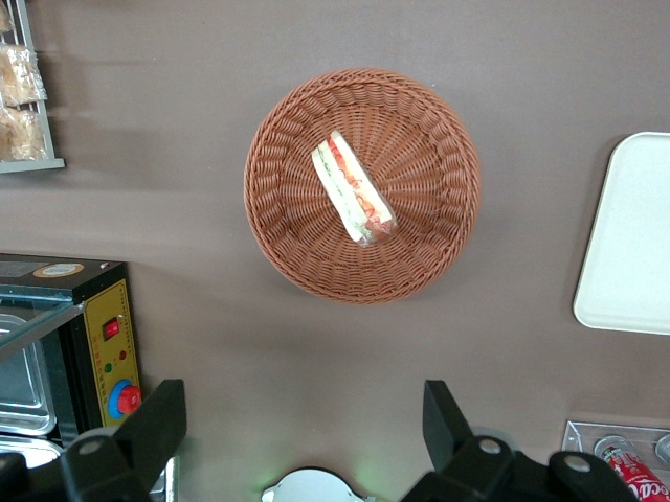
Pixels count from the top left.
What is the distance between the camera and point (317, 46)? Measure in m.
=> 0.508
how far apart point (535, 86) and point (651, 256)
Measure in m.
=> 0.277
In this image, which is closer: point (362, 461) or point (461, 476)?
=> point (461, 476)
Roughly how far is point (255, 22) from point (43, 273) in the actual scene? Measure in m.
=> 0.444
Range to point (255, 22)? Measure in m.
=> 0.508
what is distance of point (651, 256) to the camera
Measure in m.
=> 0.537
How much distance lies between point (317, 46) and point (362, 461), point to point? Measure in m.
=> 0.646
